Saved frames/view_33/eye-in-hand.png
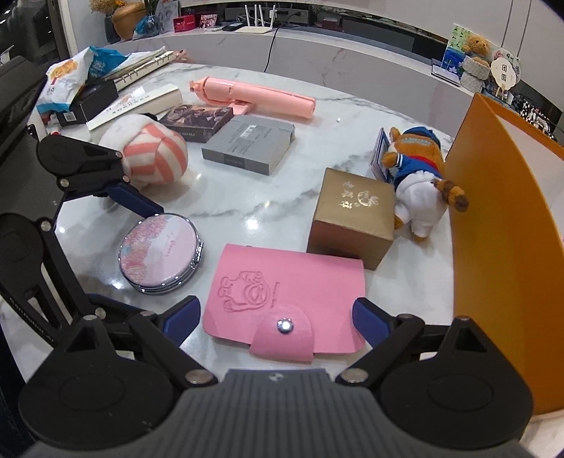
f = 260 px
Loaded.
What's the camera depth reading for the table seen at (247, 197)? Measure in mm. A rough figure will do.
239 millimetres.
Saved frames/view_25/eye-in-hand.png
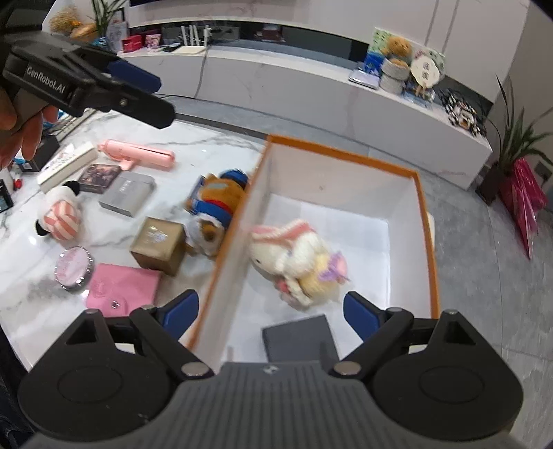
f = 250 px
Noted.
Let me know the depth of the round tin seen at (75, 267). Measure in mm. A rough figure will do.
299 millimetres.
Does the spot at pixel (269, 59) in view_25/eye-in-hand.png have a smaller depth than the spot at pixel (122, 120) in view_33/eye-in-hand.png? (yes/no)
No.
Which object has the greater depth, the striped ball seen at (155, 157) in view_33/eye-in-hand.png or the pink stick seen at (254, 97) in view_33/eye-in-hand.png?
The pink stick.
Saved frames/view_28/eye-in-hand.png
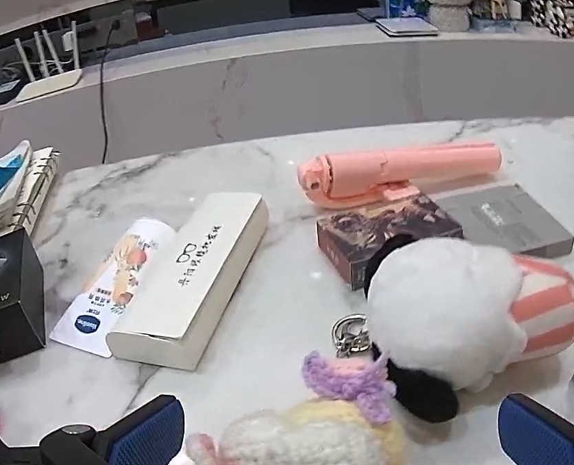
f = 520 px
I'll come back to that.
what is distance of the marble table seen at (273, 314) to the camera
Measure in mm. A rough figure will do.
336 millimetres.
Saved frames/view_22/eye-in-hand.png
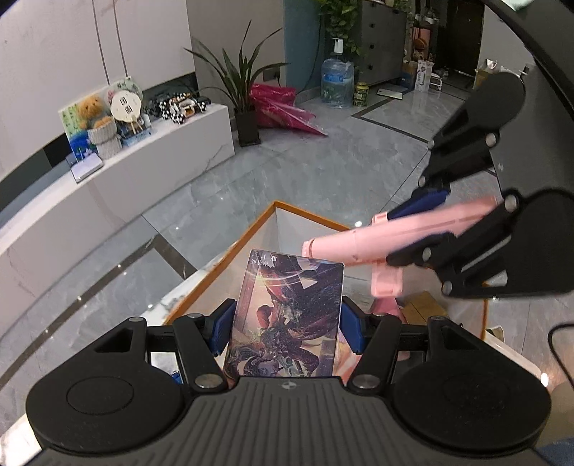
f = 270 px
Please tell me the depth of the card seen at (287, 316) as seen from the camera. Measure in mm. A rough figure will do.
130 millimetres.
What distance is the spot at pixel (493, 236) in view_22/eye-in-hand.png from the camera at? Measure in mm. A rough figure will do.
100 millimetres.
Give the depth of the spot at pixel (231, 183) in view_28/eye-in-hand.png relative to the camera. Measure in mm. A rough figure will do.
494 millimetres.
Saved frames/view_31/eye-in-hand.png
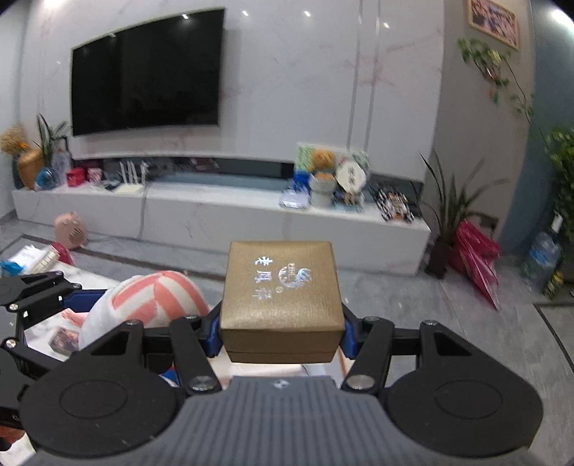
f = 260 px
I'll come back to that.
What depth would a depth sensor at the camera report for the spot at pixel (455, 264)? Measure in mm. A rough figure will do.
1438 millimetres.
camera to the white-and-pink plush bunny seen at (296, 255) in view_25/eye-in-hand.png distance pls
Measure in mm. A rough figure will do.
279 millimetres.
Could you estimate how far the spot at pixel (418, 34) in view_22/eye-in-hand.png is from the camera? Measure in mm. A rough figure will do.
3088 millimetres.
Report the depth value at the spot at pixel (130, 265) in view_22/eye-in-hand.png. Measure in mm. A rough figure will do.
927 millimetres.
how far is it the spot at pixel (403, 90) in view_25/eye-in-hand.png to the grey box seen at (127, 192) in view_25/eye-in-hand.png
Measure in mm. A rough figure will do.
1289 millimetres.
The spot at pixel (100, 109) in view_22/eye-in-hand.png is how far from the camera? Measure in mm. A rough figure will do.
847 millimetres.
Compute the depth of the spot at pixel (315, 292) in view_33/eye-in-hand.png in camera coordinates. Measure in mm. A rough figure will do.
167 millimetres.
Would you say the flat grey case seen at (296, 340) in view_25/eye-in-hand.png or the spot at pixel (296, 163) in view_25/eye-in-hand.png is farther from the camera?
The spot at pixel (296, 163) in view_25/eye-in-hand.png.
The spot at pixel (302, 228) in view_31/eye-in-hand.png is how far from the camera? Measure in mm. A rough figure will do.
1372 millimetres.
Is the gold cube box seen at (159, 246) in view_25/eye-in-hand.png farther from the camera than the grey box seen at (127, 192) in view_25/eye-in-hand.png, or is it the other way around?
The grey box.
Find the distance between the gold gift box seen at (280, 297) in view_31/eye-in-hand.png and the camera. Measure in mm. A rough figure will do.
110 millimetres.
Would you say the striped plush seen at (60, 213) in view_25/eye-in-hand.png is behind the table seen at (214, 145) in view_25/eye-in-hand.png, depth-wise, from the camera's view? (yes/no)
No.
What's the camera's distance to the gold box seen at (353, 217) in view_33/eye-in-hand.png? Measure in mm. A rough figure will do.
175 millimetres.
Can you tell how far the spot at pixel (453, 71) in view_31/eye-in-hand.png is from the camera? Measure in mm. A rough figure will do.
1055 millimetres.
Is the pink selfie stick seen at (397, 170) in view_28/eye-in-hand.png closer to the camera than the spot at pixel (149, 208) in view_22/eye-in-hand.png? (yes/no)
Yes.
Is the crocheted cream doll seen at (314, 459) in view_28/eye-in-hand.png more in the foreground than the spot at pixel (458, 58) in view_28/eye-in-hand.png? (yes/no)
Yes.
